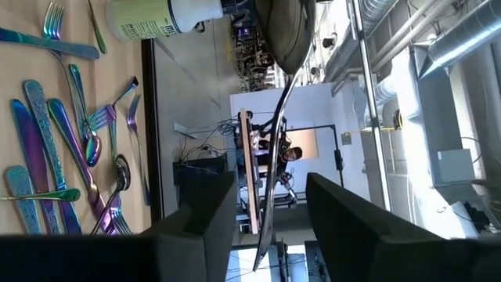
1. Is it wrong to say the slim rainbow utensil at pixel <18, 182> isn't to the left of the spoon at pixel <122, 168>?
yes
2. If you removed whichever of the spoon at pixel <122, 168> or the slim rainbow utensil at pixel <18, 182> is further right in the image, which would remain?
the slim rainbow utensil
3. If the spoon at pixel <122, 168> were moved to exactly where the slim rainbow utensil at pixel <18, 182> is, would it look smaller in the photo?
no
